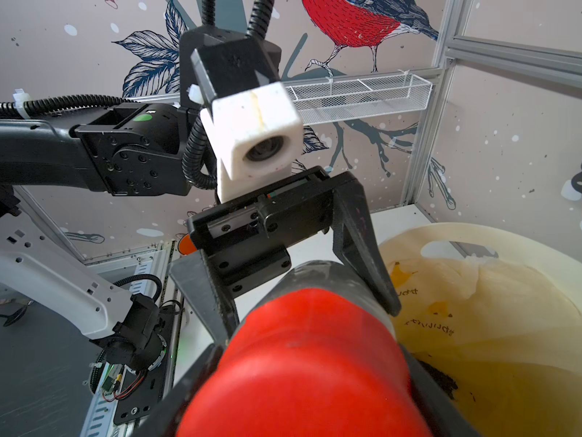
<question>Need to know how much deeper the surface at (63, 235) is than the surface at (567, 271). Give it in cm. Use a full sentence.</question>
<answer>Measured from the camera, the surface at (63, 235) sits behind the surface at (567, 271) by 42.9cm.</answer>
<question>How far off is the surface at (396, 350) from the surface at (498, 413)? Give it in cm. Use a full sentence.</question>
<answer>distance from the surface at (498, 413) to the surface at (396, 350) is roughly 43.8cm</answer>
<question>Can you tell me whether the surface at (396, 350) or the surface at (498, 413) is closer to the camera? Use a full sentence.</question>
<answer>In the depth comparison of the surface at (396, 350) and the surface at (498, 413), the closer one is the surface at (396, 350).</answer>
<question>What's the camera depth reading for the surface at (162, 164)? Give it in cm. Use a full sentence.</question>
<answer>The distance between the lens and the surface at (162, 164) is 20.7cm.</answer>
